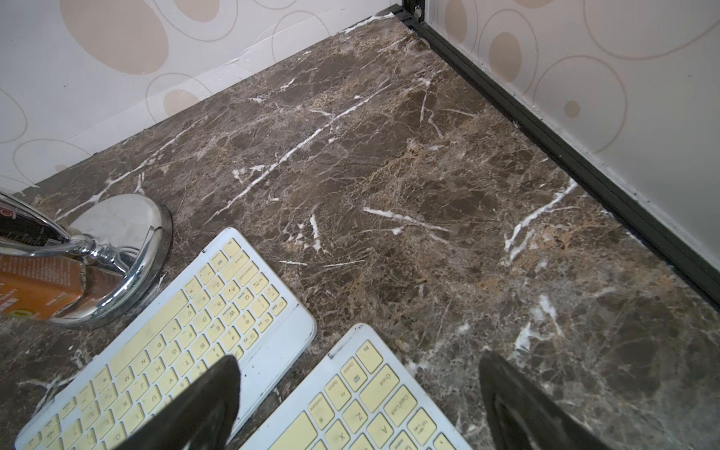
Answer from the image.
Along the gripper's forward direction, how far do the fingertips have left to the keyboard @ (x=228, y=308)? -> approx. 0.112 m
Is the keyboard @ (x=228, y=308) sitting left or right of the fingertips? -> left
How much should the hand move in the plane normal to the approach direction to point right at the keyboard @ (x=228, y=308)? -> left: 0.121 m / down: 0.081 m
